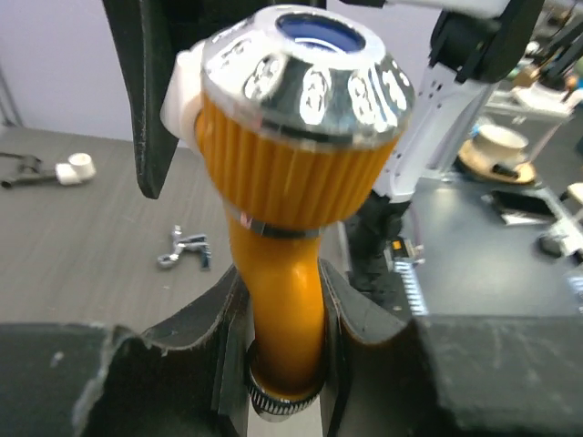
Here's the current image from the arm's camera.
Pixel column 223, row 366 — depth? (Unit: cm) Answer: 7.9
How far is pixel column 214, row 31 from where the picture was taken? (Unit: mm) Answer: 184
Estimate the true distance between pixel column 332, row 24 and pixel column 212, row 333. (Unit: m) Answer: 0.071
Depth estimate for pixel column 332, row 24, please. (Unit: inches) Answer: 3.1
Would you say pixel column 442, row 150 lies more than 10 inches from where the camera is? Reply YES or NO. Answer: YES.
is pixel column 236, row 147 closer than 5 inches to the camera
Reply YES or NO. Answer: YES.
